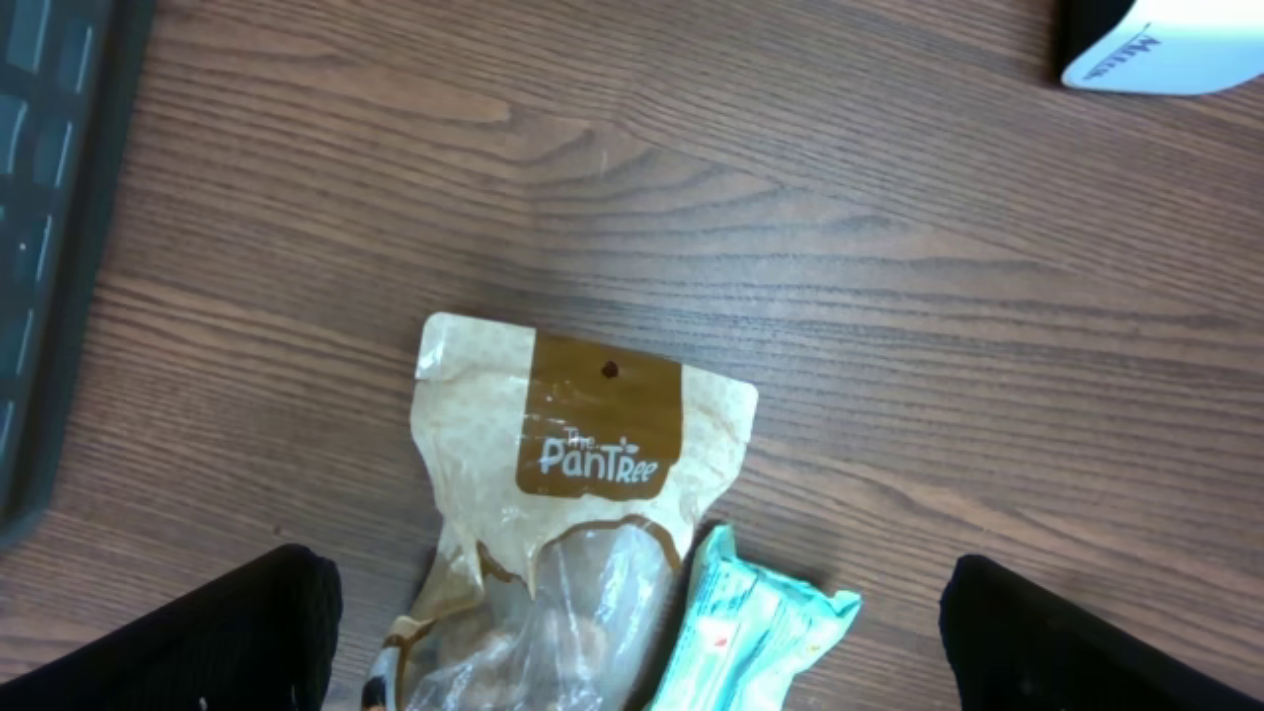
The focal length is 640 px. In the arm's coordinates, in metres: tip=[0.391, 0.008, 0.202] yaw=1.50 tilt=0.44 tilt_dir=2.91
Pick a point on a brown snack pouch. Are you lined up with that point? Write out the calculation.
Brown snack pouch: at (581, 437)
Spot straight below the gripper: (601, 434)
Gap right in the picture: about -0.008 m
Gap up in the picture: about -0.001 m
Picture right, in the arm's axes = (cos(yaw), sin(yaw)) = (cos(1.50), sin(1.50)) = (0.071, 0.997)
Picture up, in the arm's axes = (-sin(yaw), cos(yaw)) = (-0.997, 0.071)
Move = gap right * picture right + gap up * picture up = -0.008 * (0.071, 0.997) + (-0.001) * (-0.997, 0.071) = (0.000, -0.008) m
New position = tip + move = (0.391, 0.008) + (0.000, -0.008) = (0.391, 0.000) m
Distance to move = sqrt(0.000^2 + (-0.008)^2) = 0.008 m
Lined up (within 0.02 m)? 0.008 < 0.02, so yes
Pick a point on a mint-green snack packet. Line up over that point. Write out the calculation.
Mint-green snack packet: at (765, 623)
Spot straight below the gripper: (601, 434)
Gap right in the picture: about 0.071 m
Gap up in the picture: about -0.083 m
Picture right, in the arm's axes = (cos(yaw), sin(yaw)) = (cos(1.50), sin(1.50)) = (0.071, 0.997)
Picture up, in the arm's axes = (-sin(yaw), cos(yaw)) = (-0.997, 0.071)
Move = gap right * picture right + gap up * picture up = 0.071 * (0.071, 0.997) + (-0.083) * (-0.997, 0.071) = (0.088, 0.065) m
New position = tip + move = (0.391, 0.008) + (0.088, 0.065) = (0.479, 0.073) m
Distance to move = sqrt(0.088^2 + 0.065^2) = 0.109 m
Lined up already (within 0.02 m)? 0.109 >= 0.02, so no
